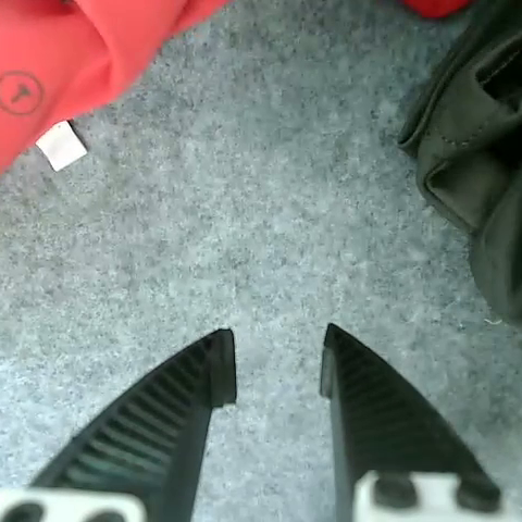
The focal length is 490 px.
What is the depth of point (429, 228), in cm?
18.8
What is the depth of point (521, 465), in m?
0.231
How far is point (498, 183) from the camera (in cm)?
16.0
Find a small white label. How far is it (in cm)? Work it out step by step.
Position in the image: (61, 146)
Edge pixels: (45, 156), (76, 135)
Span in the image = sqrt((76 - 45)^2 + (156 - 135)^2) = 37 px
True span ≈ 1.4 cm
Depth = focal length * true span / span in the image = 490 * 1.4 / 37 = 18.5 cm
